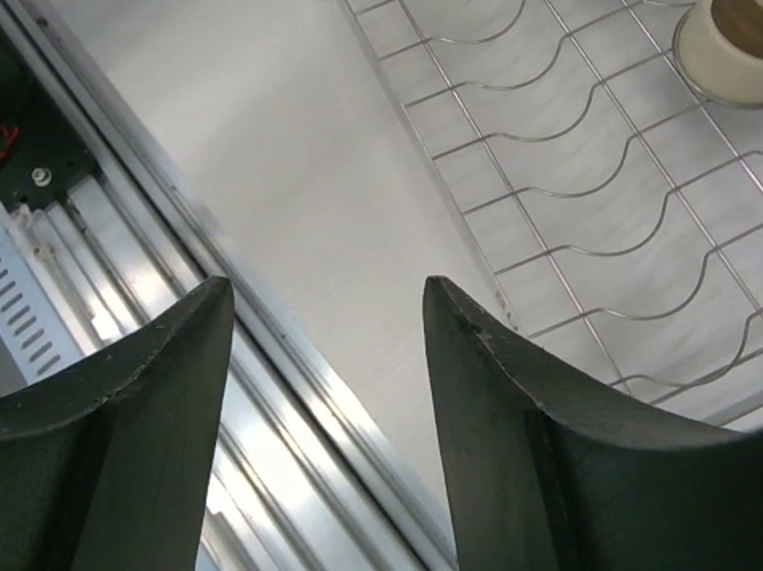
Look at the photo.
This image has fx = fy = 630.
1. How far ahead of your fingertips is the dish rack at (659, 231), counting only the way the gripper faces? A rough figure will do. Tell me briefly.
Still 15 centimeters.
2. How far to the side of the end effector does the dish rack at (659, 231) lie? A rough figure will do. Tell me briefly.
That's 20 centimeters to the right.
